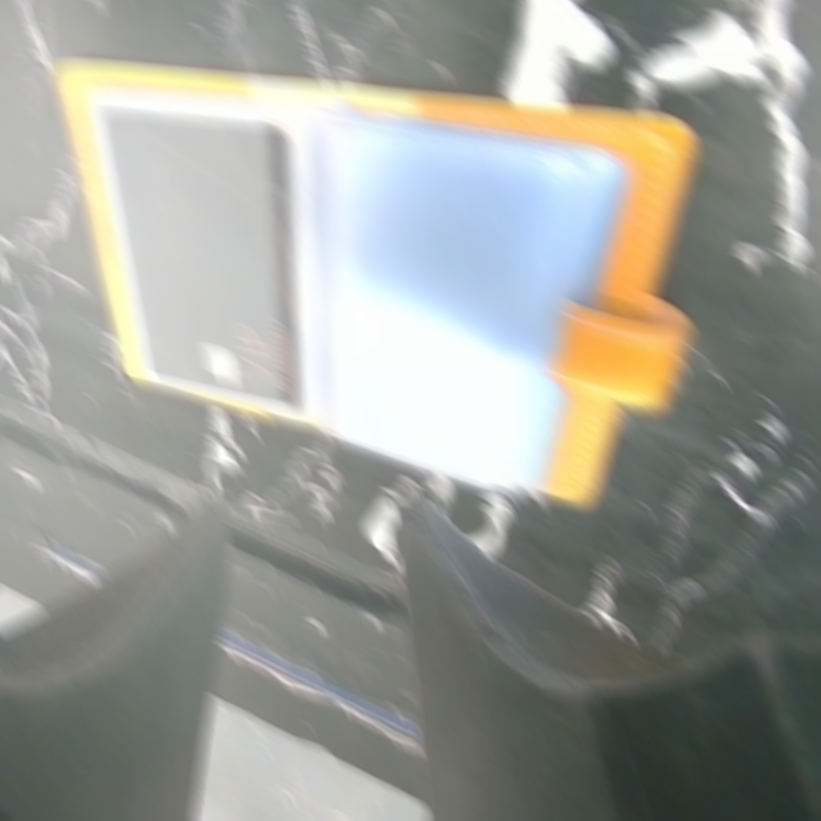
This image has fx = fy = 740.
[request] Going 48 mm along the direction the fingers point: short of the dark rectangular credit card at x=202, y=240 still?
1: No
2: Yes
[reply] 2
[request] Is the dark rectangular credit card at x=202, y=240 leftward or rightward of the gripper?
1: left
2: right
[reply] 1
